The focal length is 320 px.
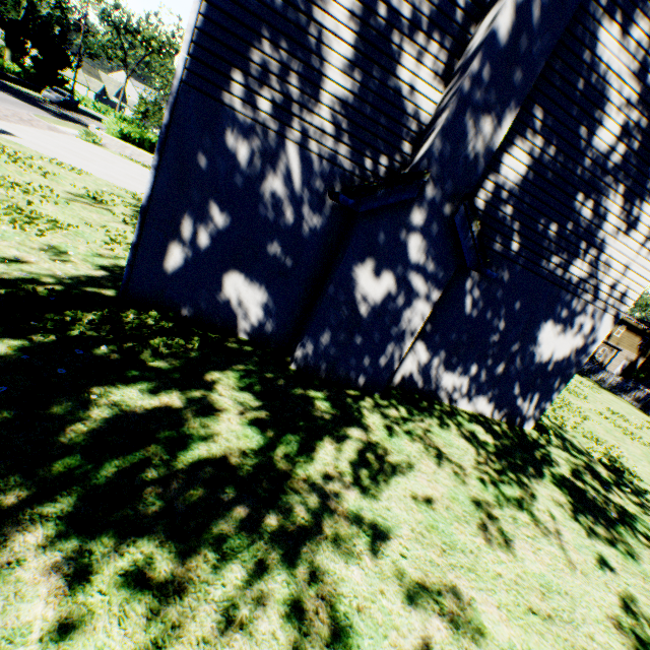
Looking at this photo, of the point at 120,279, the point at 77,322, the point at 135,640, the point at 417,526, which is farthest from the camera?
the point at 120,279

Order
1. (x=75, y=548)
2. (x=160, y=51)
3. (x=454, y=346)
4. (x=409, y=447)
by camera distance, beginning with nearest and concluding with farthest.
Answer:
(x=75, y=548) → (x=409, y=447) → (x=454, y=346) → (x=160, y=51)

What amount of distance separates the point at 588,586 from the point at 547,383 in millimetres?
4915

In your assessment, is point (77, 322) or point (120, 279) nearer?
point (77, 322)

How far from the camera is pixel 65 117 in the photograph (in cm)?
2892

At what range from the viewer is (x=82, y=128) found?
85.4 feet

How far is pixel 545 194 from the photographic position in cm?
621

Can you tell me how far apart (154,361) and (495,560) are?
5.12 m

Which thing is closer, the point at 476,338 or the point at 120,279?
the point at 120,279

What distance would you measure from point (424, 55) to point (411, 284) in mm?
3510

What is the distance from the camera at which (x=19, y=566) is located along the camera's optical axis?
2.13 meters

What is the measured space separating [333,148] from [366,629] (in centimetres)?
598

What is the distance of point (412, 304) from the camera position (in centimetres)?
601

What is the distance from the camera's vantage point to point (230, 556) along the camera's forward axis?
274 centimetres

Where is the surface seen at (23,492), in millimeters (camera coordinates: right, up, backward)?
(-2324, -1289, -2508)

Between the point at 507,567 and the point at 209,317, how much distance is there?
5.79 meters

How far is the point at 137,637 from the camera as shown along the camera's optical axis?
81.8 inches

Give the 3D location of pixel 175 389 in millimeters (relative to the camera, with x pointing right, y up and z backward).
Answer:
(-1955, -842, -4242)

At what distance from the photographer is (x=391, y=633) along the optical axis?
276 centimetres

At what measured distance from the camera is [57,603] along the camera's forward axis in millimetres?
2055

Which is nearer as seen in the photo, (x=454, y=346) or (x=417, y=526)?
(x=417, y=526)

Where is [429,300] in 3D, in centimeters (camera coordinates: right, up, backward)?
(193, 46, -603)

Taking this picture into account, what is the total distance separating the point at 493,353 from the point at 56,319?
324 inches
